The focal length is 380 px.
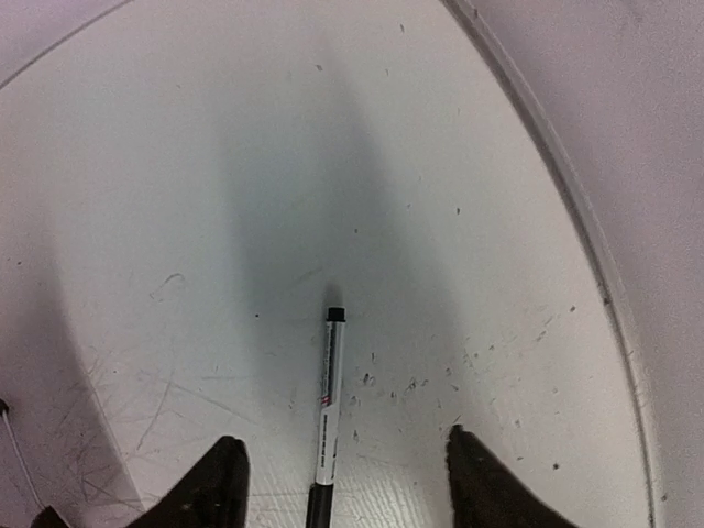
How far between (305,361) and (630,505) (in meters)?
0.25

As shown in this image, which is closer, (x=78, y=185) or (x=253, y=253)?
(x=253, y=253)

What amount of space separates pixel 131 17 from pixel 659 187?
0.45 metres

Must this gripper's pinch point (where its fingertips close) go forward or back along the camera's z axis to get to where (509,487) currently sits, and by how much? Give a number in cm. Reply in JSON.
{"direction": "back", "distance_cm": 2.8}

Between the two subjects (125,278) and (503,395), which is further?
(125,278)

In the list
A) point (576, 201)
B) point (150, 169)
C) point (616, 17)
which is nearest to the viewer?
point (616, 17)

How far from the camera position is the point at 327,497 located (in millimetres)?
190

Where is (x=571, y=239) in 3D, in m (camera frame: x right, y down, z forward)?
(0.142, -0.017, 0.208)

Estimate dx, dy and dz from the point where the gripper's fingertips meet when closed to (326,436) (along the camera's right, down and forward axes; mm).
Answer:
(-12, 44, 104)

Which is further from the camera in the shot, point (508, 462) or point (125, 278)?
point (125, 278)

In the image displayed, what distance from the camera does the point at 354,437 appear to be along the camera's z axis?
197mm

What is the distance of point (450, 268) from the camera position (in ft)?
0.69

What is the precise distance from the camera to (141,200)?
23.5 centimetres

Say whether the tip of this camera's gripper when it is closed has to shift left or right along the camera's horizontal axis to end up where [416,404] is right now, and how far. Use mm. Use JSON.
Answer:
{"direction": "right", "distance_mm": 38}

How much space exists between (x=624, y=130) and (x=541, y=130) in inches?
2.48

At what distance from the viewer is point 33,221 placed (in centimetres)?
24.3

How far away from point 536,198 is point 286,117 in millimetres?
170

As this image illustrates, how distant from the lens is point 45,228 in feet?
0.79

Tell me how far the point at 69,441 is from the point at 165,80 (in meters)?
0.29

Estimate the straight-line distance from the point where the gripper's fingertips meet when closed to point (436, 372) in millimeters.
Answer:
118

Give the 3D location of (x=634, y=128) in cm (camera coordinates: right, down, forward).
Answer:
(16.2, -7.7, 15.9)

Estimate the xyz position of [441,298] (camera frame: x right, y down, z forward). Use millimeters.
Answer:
(55, 18, 208)

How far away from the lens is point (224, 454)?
8.3 centimetres

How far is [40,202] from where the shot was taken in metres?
0.24

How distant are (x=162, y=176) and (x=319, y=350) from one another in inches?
6.26

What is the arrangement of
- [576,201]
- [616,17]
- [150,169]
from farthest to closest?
1. [150,169]
2. [576,201]
3. [616,17]

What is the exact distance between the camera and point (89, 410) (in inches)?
8.29
